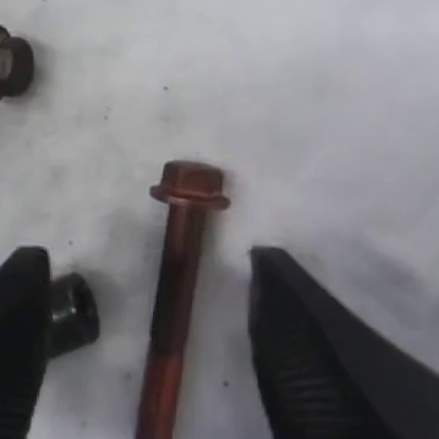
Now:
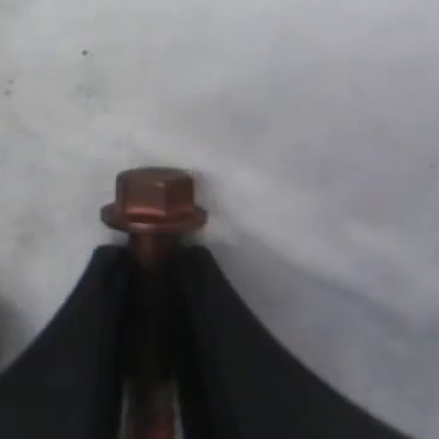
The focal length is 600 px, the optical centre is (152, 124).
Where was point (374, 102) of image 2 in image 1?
[396, 134]
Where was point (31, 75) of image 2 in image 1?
[124, 105]
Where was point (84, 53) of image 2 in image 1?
[165, 88]
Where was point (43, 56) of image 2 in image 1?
[134, 91]
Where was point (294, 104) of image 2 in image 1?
[330, 134]
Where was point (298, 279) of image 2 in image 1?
[333, 275]
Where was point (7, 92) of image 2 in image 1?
[106, 117]
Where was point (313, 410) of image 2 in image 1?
on the gripper
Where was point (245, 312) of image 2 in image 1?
on the gripper
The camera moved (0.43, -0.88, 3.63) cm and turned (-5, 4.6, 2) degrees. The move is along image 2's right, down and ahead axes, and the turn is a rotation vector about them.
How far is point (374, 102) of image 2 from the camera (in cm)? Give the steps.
Same point in image 1: (396, 134)
Lens distortion: small
Without the rotation = (396, 134) rotated by (5, -4.6, -2) degrees = (341, 75)
Shift in x = 341 - 374 = -33 px
Pixels from centre = 341 - 152 = 189 px
Depth = (focal length × move right - pixels from centre × move ahead) / shift = (600 × 0.43 - 189 × 3.63) / (-33) = (258 - 686.07) / (-33) = -428.07 / (-33) = 13.0 cm
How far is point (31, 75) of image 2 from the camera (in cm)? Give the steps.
Same point in image 1: (124, 105)
Lens distortion: small
Without the rotation = (124, 105) rotated by (5, -4.6, -2) degrees = (73, 54)
Shift in x = 73 - 31 = 42 px
Pixels from centre = 73 - 152 = -79 px
Depth = (focal length × move right - pixels from centre × move ahead) / shift = (600 × 0.43 - (-79) × 3.63) / 42 = (258 - (-286.77)) / 42 = 544.77 / 42 = 13.0 cm
